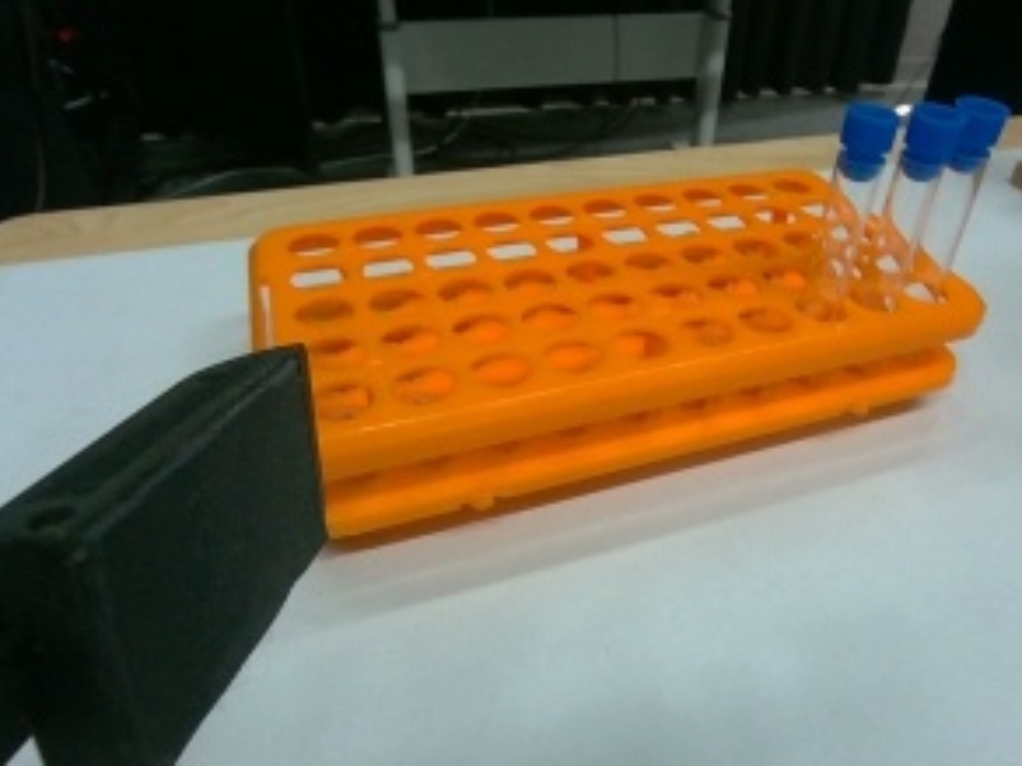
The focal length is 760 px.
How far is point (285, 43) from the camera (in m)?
1.44
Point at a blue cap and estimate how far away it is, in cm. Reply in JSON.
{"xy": [988, 113], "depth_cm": 23.8}
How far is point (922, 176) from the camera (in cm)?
23.5
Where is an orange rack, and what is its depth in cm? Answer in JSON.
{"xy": [561, 337], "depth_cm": 23.8}
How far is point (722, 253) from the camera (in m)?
0.29
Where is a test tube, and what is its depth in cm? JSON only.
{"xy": [936, 246], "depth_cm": 25.9}
